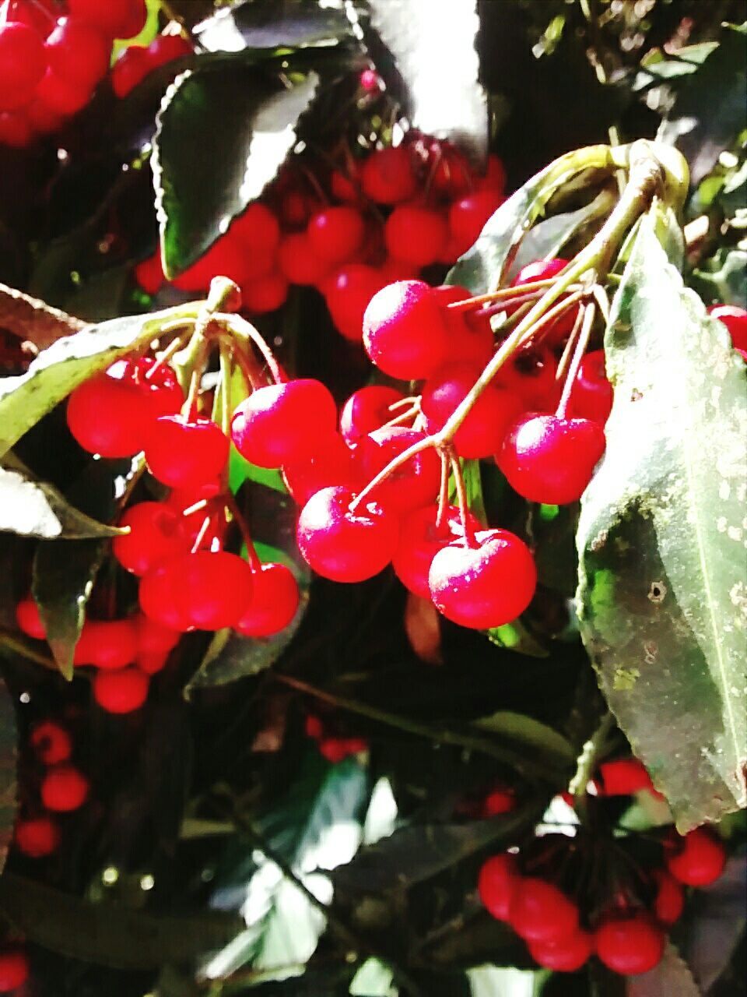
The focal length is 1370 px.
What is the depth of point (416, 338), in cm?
10.5
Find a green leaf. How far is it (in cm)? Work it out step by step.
Location: (218, 150)
Opposite edges: (164, 270), (262, 71)
Apparent span = √((262 − 164)² + (270 − 71)²) = 222 px
Real span ≈ 2.2 cm
Distance from the camera = focal length × real span ÷ apparent span = 1370 × 2.2 ÷ 222 = 13.6 cm
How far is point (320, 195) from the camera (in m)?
0.158
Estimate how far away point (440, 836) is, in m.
0.193
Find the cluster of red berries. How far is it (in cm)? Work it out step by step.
Location: (348, 230)
Opposite edges: (149, 292), (504, 181)
Apparent span = √((504 − 149)² + (292 − 181)²) = 372 px
Real span ≈ 4.1 cm
Distance from the camera = focal length × real span ÷ apparent span = 1370 × 4.1 ÷ 372 = 15.1 cm
